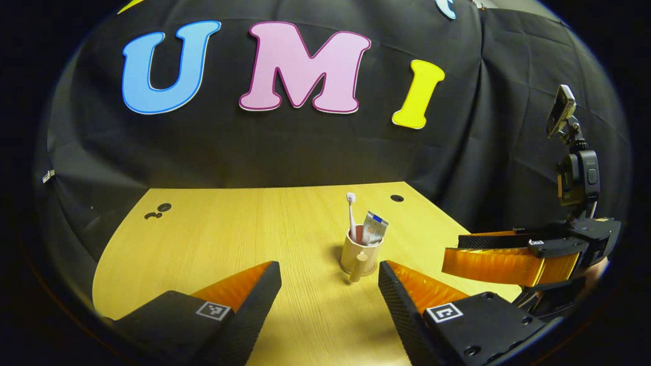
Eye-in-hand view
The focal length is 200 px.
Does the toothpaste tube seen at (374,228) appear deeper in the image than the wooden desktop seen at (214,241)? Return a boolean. False
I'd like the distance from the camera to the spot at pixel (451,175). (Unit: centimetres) 84.4 centimetres
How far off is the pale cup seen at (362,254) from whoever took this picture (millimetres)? 347 millimetres
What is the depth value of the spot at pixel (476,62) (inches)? 22.5 inches
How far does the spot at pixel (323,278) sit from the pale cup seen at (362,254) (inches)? 4.5 inches
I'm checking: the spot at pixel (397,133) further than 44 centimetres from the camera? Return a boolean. True
